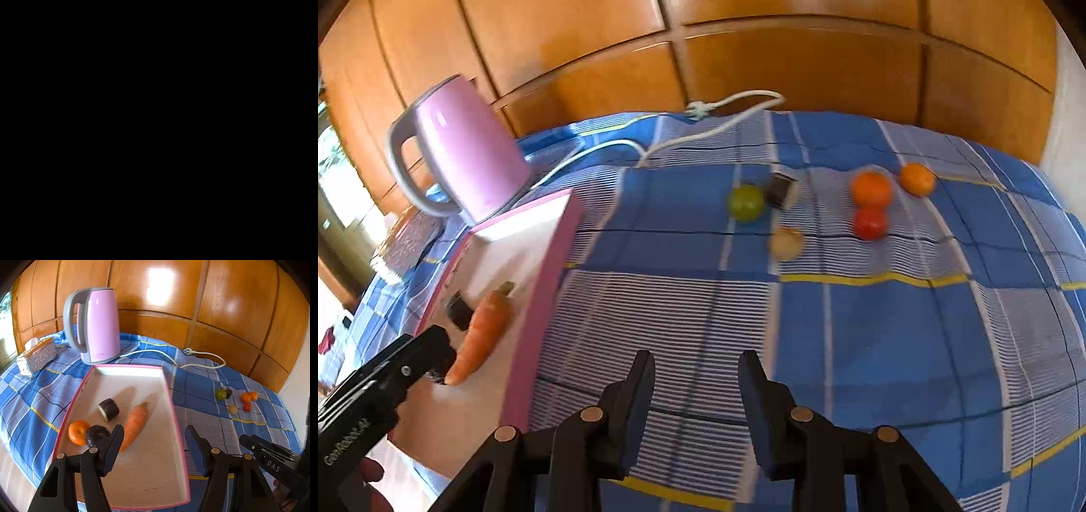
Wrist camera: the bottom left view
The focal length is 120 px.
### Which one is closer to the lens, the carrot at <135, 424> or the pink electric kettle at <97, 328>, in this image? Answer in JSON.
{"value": "carrot"}

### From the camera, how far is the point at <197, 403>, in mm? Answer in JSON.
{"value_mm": 279}

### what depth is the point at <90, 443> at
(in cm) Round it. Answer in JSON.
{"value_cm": 14}

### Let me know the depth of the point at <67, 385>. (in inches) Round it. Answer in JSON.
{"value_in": 10}

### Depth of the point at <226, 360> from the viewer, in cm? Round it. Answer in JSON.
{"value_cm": 47}

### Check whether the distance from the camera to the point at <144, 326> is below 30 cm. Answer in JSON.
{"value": false}

